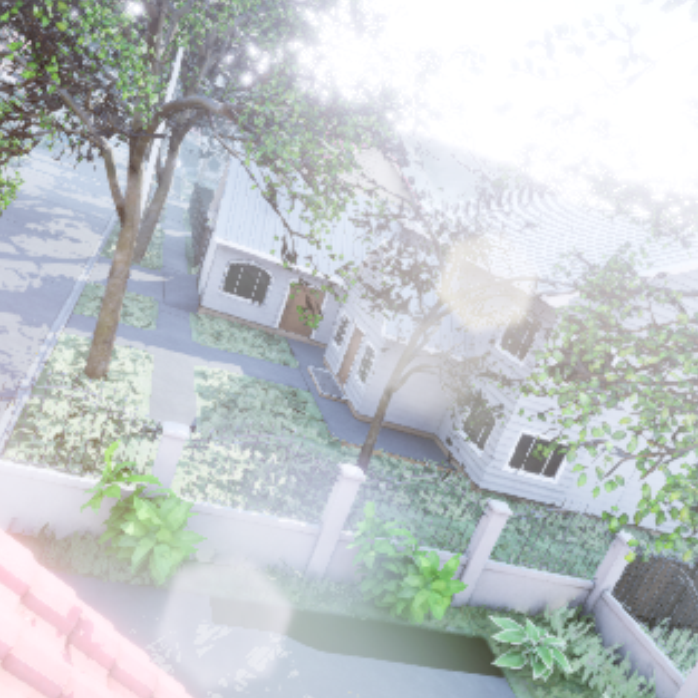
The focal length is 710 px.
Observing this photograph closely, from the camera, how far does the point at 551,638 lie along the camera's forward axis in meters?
13.4

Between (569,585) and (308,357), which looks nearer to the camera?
(569,585)

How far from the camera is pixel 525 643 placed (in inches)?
525

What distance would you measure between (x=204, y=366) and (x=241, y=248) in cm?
692

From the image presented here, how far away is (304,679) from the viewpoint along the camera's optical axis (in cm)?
1097

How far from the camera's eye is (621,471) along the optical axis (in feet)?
71.8

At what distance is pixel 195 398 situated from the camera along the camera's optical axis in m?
20.7

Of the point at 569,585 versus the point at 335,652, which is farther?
the point at 569,585

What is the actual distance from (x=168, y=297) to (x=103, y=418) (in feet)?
44.7

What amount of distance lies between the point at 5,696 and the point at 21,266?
26.7 metres

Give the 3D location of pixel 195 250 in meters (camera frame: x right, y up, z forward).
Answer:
(-8.63, 5.28, 41.58)

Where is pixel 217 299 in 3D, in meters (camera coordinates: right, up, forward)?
(-5.33, 1.82, 29.77)

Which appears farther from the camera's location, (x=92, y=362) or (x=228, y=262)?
(x=228, y=262)

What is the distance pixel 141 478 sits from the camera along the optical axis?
38.2ft

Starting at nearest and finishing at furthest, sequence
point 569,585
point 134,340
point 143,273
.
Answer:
point 569,585 → point 134,340 → point 143,273

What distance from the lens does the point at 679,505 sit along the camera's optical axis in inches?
899

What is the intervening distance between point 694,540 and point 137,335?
20.2 metres

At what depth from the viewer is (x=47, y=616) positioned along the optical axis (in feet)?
14.1

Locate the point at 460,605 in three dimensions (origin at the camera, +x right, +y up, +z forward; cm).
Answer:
(238, -549, 1456)

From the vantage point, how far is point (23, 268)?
1081 inches

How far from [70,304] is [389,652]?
1805 centimetres

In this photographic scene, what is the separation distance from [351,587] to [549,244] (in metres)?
14.9

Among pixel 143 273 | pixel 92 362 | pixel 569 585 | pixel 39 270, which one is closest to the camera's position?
pixel 569 585
